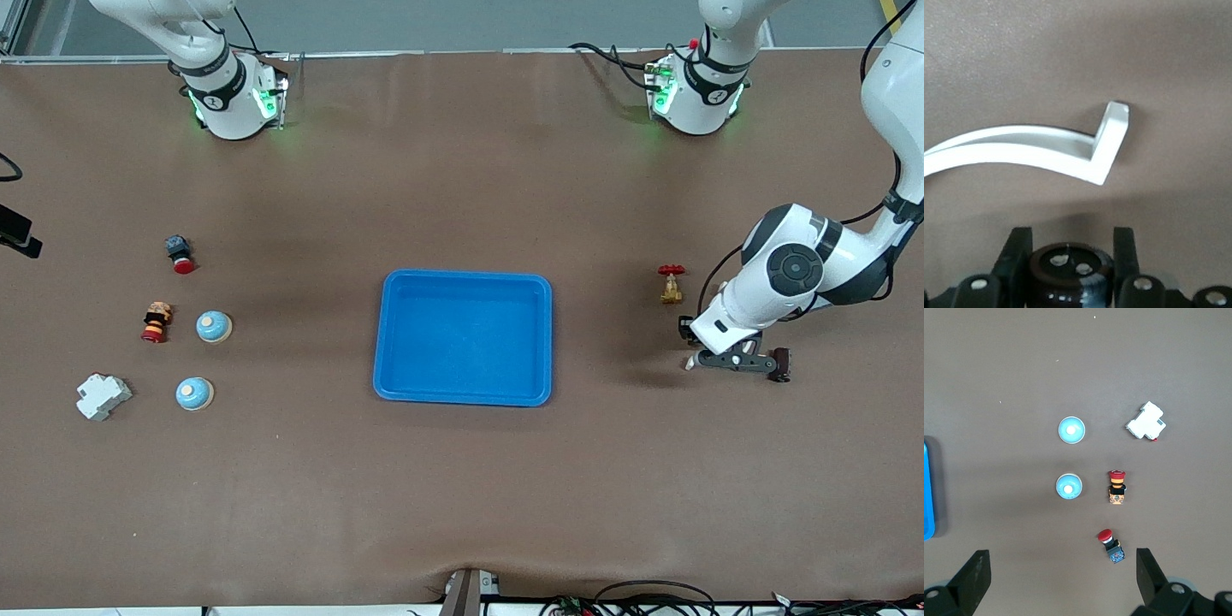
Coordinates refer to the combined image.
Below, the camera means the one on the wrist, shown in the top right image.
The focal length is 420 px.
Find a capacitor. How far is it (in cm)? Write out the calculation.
Location: (1067, 299)
Edge pixels: (1028, 301), (1108, 305)
Size in pixels = √((1108 - 1028)² + (305 - 301)²) = 80 px
Actual size ≈ 2.4 cm
Distance from the camera = focal length · actual size / size in pixels = 420 · 2.4 / 80 = 12.6 cm
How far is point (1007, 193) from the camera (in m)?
0.18
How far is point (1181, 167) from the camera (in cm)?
17.4
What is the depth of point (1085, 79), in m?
0.17
